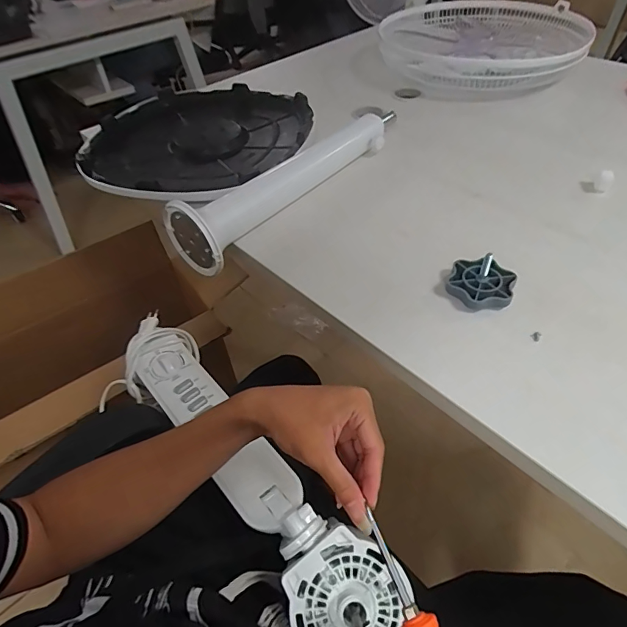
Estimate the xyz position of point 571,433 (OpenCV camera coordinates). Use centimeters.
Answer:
(25.9, 12.0, 43.5)

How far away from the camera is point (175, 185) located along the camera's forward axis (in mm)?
660

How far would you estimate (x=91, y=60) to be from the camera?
5.034 feet

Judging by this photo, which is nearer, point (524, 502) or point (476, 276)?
point (476, 276)

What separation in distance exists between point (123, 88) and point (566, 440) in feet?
6.453

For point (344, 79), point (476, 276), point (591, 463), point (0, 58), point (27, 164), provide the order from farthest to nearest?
1. point (27, 164)
2. point (0, 58)
3. point (344, 79)
4. point (476, 276)
5. point (591, 463)

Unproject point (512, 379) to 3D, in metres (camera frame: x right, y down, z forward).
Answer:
(0.216, 0.071, 0.471)

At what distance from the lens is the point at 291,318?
1.573 m

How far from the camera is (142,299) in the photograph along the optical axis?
3.213ft

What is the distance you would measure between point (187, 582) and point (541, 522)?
85.5 cm

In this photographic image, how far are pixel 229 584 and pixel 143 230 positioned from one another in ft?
2.369

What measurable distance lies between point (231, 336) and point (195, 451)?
1.234 m

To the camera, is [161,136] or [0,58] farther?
[0,58]

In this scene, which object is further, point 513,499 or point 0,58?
point 0,58

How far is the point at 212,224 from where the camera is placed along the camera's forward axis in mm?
582

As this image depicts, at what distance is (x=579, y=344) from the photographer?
0.453 meters

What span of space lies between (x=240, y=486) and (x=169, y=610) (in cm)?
12.6

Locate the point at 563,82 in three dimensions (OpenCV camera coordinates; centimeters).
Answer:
(52.7, -48.8, 91.2)

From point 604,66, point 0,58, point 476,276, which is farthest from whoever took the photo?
point 0,58

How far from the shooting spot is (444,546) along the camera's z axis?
1.037 metres

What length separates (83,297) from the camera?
3.026 feet

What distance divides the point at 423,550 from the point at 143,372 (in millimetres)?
828

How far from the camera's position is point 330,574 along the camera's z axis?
422 mm
